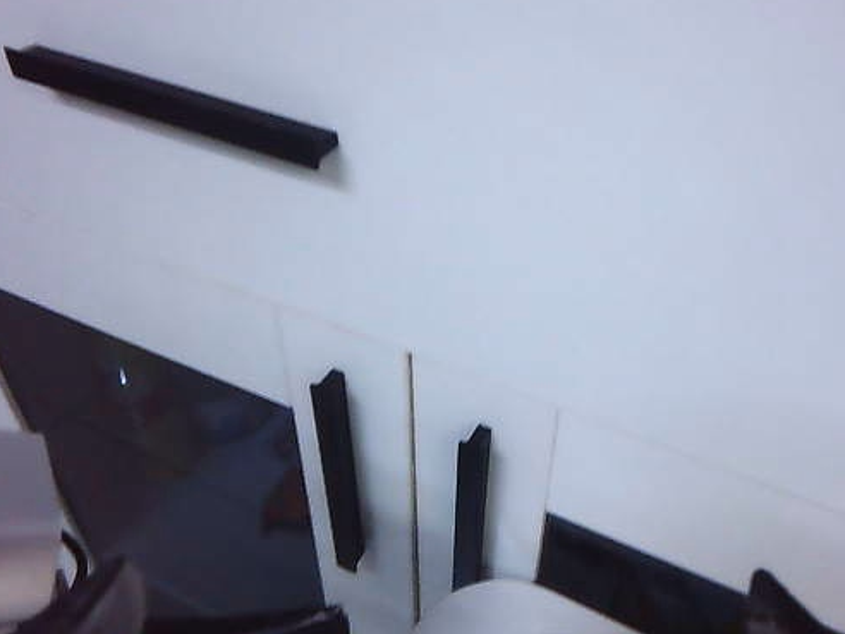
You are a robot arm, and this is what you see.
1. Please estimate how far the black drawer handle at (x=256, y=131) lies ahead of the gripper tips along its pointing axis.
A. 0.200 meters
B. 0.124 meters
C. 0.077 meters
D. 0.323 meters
A
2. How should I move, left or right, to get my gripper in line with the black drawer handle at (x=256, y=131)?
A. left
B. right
A
